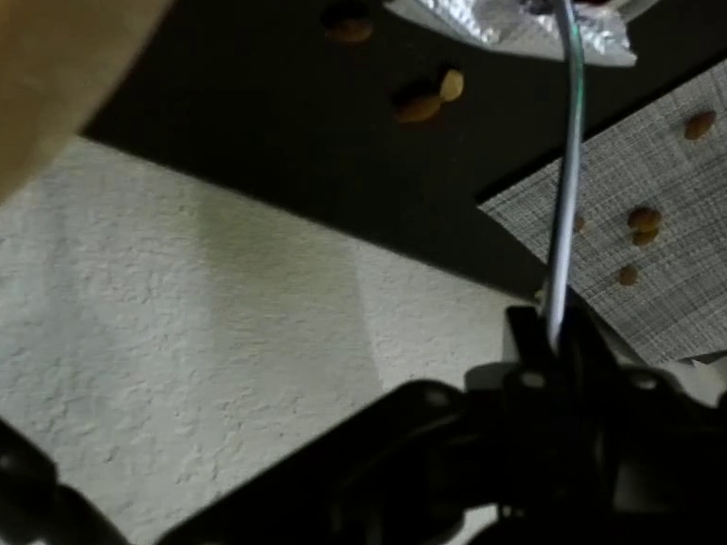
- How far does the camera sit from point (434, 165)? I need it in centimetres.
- Approximately 33.7 cm
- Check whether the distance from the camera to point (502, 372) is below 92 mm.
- No
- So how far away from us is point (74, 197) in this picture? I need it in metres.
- Approximately 0.275 m
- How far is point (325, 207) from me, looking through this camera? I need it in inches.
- Approximately 13.9 in
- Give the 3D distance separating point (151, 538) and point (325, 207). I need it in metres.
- Approximately 0.182 m
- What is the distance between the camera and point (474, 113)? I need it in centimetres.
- Approximately 31.2 cm
